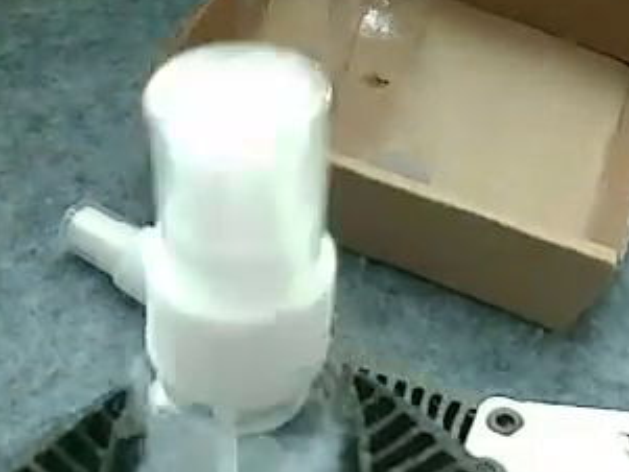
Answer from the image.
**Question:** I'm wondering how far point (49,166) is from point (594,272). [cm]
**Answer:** Roughly 18.2 cm

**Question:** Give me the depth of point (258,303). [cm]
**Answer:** Roughly 10.9 cm

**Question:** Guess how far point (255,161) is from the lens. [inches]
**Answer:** Roughly 3.9 in

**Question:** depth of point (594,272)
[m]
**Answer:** Roughly 0.286 m

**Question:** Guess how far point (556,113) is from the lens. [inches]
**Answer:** Roughly 14.7 in

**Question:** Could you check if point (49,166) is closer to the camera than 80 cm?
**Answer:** Yes

